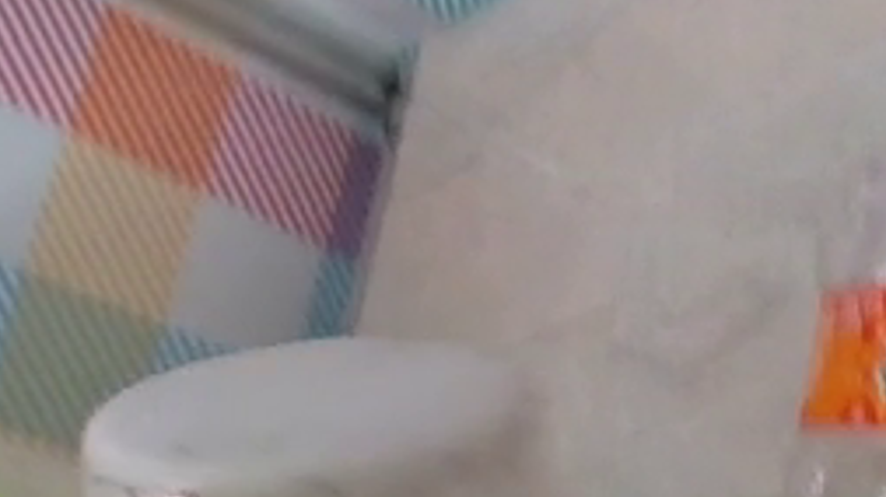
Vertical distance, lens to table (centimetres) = 34.4
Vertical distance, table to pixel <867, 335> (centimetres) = 5.4
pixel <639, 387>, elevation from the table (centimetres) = 0.0
